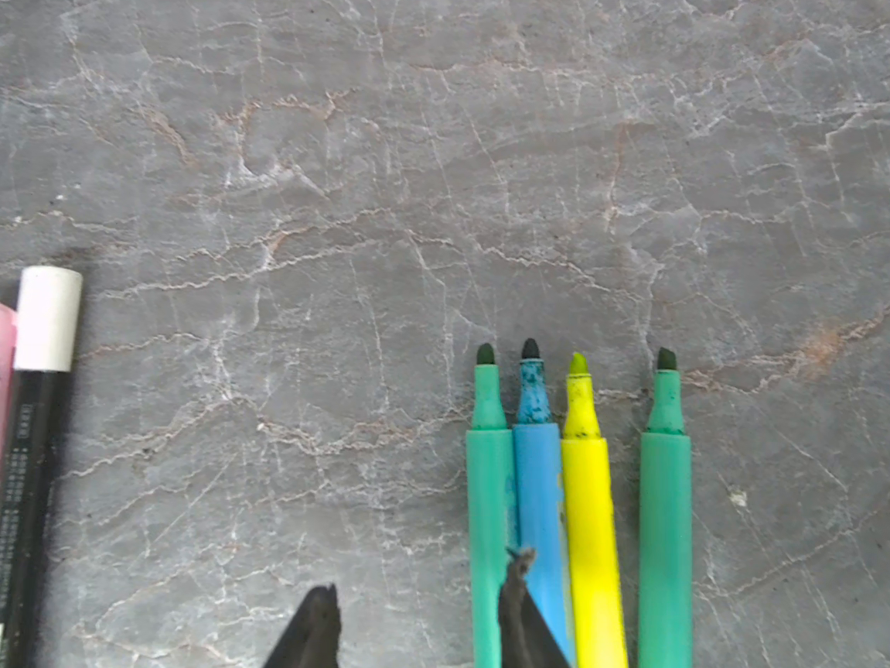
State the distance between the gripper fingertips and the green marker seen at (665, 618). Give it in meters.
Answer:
0.101 m, roughly.
